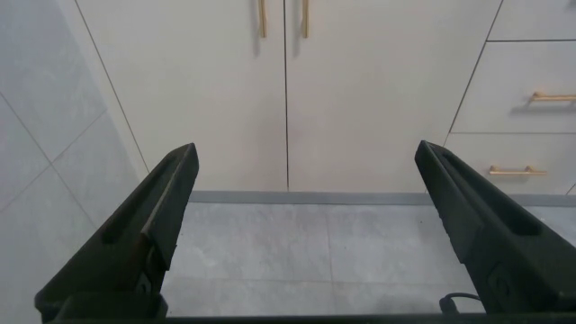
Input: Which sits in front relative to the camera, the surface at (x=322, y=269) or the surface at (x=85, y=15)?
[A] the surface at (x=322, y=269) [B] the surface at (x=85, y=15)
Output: [B]
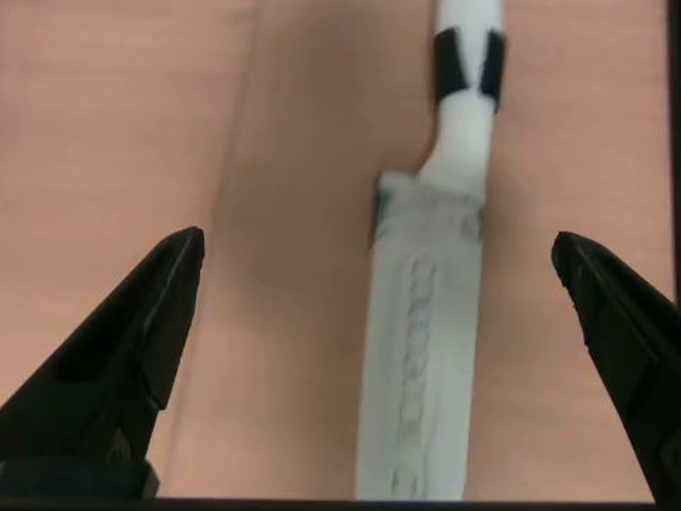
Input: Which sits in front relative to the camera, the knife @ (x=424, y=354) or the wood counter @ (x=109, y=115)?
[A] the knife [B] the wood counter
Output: [A]
